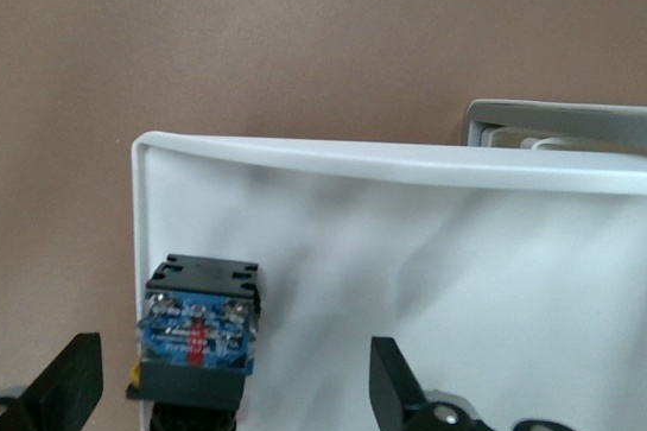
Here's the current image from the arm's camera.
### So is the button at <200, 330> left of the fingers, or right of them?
left

